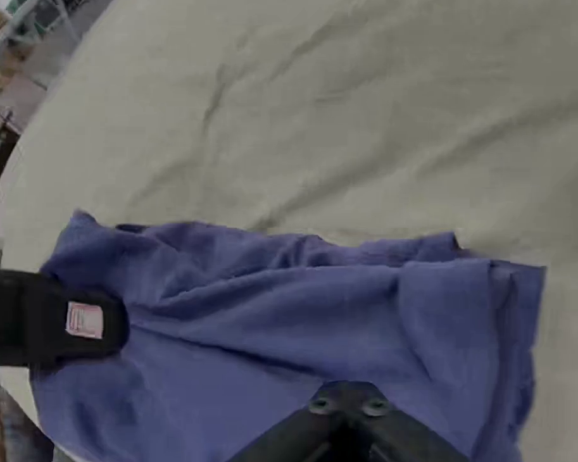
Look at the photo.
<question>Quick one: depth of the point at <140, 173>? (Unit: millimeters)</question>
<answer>382 millimeters.</answer>
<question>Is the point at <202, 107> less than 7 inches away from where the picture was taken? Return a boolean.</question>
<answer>False</answer>
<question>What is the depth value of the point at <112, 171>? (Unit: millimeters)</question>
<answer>422 millimeters.</answer>
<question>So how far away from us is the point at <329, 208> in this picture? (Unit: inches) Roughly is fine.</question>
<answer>10 inches.</answer>
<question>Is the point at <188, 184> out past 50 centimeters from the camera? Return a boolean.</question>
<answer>False</answer>
